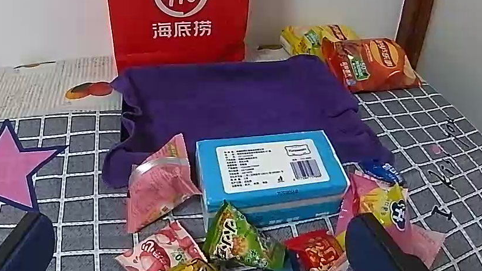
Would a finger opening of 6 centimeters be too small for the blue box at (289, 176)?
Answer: Yes
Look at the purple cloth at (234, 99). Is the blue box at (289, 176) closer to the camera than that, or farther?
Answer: Closer
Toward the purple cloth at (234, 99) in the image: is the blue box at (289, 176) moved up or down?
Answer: Up
